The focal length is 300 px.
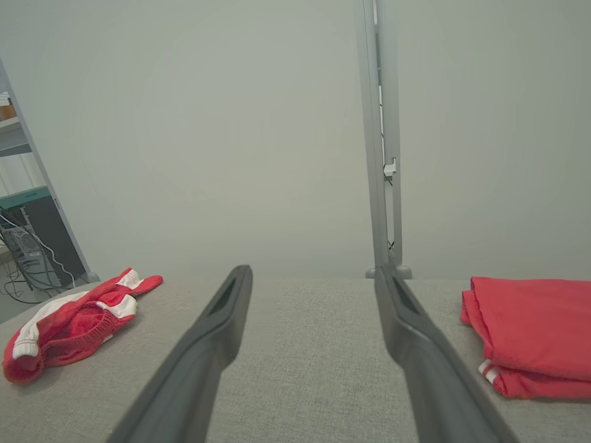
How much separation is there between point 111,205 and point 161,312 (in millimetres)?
641

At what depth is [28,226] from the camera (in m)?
1.476

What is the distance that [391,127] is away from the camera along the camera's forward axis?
64.4 centimetres

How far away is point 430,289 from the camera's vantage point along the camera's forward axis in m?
0.406

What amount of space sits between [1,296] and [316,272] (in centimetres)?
200.6

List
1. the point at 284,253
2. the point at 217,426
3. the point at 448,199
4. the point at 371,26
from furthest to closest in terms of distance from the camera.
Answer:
the point at 284,253 → the point at 448,199 → the point at 371,26 → the point at 217,426

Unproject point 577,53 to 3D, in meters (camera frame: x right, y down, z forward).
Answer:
(0.496, -0.298, 0.495)

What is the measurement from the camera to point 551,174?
575 mm

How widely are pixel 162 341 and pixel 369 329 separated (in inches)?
9.73

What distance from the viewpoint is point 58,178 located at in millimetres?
973

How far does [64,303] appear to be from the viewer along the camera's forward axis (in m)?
0.399

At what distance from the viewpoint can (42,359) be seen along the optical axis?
13.81 inches

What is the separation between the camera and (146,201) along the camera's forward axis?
2.947 feet

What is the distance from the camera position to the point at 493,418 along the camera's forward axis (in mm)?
55

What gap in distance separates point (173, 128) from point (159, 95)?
0.280 feet

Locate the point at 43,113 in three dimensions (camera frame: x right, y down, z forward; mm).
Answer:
(-738, -316, 897)

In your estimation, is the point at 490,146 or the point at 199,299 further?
the point at 490,146

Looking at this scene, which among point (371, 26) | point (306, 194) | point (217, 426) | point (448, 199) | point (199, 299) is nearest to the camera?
point (217, 426)

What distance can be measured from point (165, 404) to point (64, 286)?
209.9 centimetres

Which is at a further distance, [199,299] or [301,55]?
[301,55]

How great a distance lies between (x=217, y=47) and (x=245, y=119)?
0.165m

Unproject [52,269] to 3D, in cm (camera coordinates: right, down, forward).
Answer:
(-130.4, 26.0, 165.3)
